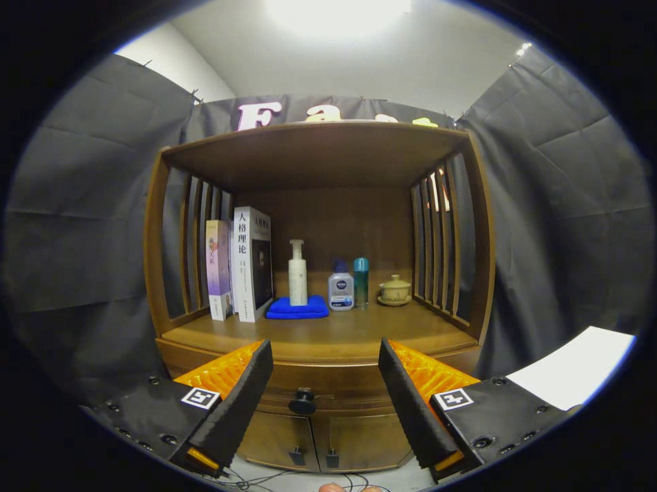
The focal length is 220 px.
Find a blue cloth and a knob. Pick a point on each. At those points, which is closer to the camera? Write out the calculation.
Blue cloth: pixel (282, 311), depth ≈ 45.3 cm
Knob: pixel (300, 405), depth ≈ 23.2 cm
Compare the depths: 23.2 < 45.3
Closer: knob
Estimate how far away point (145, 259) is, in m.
0.276
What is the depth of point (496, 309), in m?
0.850
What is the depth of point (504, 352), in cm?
75.9
